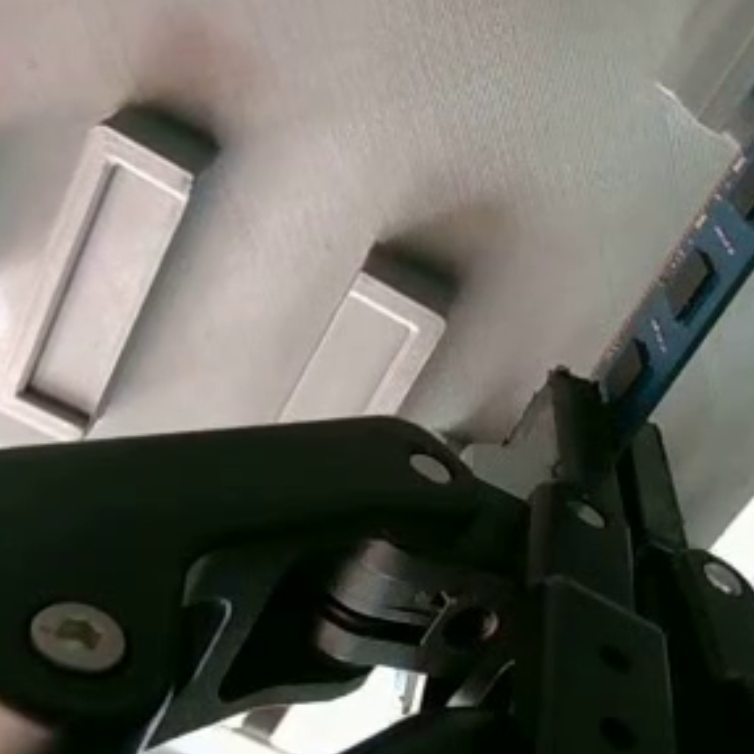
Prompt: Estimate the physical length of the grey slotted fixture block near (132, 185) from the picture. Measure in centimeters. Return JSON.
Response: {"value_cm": 6.0}

